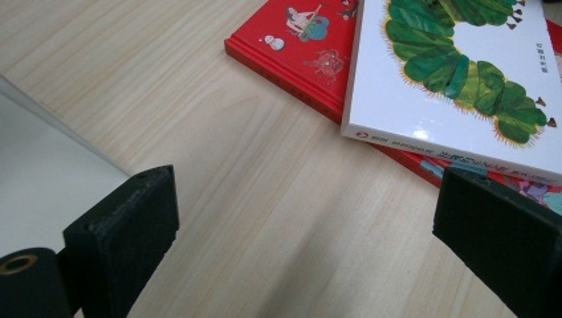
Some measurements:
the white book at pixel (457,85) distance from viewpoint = 6.6 in
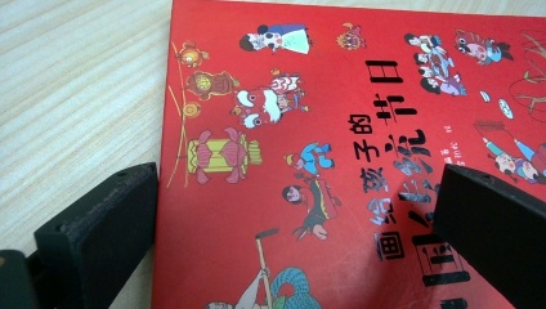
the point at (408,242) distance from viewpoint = 3.3 in
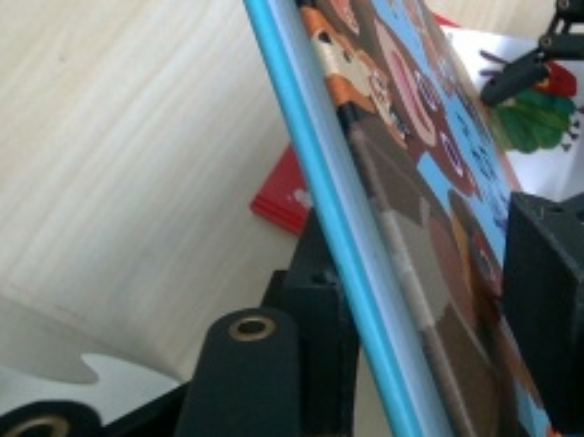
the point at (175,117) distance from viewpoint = 13.6 in
